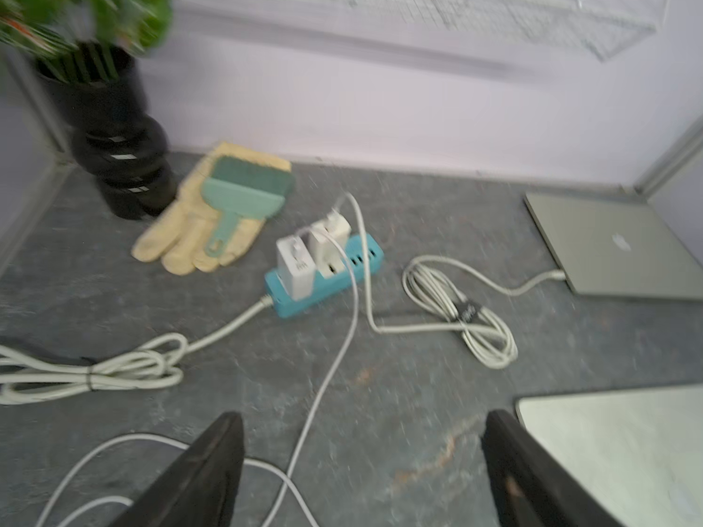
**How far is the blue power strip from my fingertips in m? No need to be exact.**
Roughly 0.30 metres.

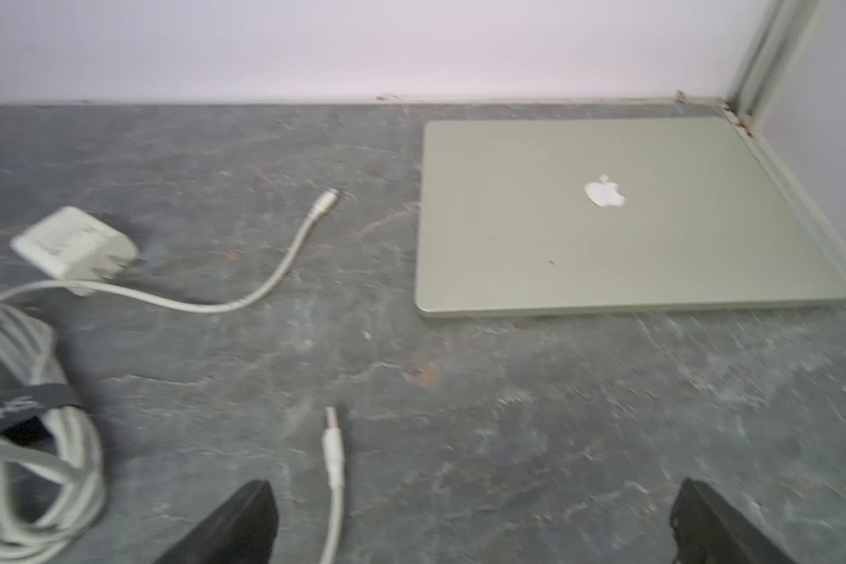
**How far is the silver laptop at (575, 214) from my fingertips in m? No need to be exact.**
Roughly 0.28 metres.

